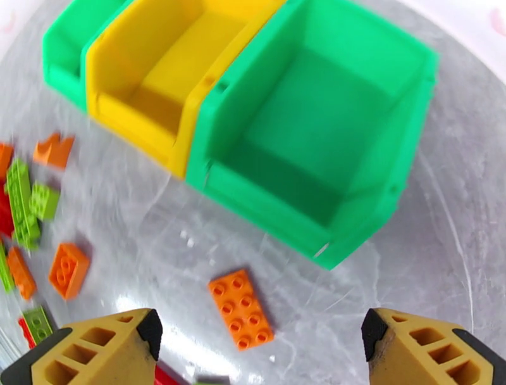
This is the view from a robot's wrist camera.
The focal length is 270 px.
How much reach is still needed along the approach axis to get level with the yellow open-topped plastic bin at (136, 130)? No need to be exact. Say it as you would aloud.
one hundred twenty-six millimetres
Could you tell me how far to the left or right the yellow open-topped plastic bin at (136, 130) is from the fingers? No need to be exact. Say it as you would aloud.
left ninety-five millimetres
